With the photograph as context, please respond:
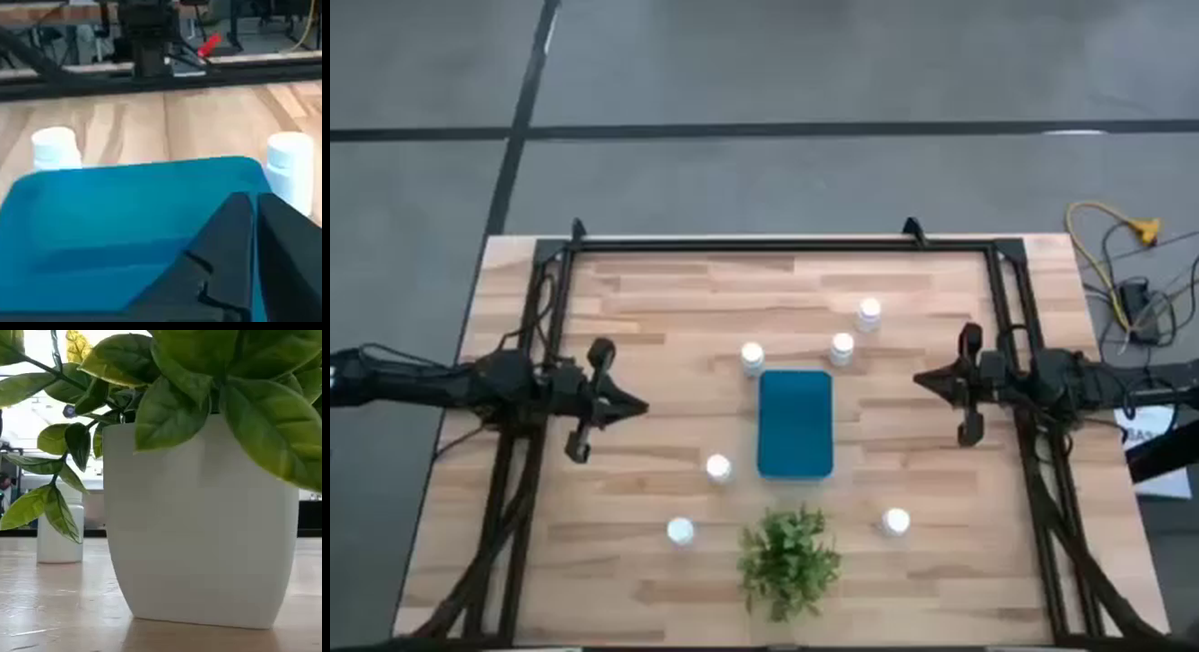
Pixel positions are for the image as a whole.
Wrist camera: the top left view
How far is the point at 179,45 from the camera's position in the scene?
2.434 feet

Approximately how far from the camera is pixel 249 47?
390.2 cm

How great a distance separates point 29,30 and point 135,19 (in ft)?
3.644

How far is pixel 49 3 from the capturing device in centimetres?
167.3

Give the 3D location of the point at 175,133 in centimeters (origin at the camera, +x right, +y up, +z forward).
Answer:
(2.0, 3.5, 59.1)

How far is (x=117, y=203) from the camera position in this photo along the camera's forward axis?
1.127ft

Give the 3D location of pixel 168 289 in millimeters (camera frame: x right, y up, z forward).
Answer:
(1, -17, 64)

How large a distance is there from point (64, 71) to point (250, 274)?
2.349ft

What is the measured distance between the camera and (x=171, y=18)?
69.8cm

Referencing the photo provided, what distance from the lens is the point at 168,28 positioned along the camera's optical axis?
70.8 cm

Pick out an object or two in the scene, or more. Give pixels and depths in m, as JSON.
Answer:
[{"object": "basket", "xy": [107, 227], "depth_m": 0.346}]

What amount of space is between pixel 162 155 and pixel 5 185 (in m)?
0.167

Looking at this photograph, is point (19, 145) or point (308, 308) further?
point (19, 145)

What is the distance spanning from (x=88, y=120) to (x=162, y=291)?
60.0 centimetres

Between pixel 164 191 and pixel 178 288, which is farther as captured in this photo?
pixel 164 191

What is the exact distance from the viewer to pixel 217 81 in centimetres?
74.3

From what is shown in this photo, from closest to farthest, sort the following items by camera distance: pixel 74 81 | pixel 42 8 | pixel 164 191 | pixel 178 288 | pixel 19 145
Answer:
pixel 178 288 → pixel 164 191 → pixel 19 145 → pixel 74 81 → pixel 42 8

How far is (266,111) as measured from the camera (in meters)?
0.635
